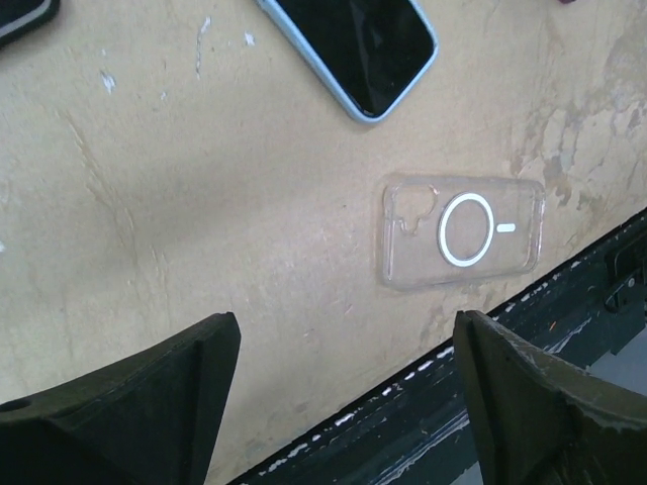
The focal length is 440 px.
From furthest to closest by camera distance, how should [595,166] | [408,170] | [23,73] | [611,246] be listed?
[611,246]
[595,166]
[408,170]
[23,73]

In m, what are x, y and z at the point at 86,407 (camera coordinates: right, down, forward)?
(-0.038, 0.027, 0.074)

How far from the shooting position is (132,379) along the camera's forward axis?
3.53 inches

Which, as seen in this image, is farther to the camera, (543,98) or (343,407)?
(543,98)

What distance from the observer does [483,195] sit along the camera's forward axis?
315mm

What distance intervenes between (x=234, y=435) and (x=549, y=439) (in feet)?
0.736

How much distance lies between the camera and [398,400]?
30.6 centimetres

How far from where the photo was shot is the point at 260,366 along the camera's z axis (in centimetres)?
26.0

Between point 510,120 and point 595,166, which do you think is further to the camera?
point 595,166

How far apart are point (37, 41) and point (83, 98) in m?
0.026

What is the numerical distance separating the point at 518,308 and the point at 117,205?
0.985 ft

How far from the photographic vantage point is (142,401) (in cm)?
8.9

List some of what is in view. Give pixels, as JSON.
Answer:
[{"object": "clear phone case", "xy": [462, 230]}]

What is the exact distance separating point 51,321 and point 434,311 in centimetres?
22.9

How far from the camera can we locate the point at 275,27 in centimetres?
23.3

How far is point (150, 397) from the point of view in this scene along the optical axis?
0.092 meters

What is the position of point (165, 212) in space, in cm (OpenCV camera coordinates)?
(-7.8, -1.5, 22.5)

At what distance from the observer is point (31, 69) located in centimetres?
19.5
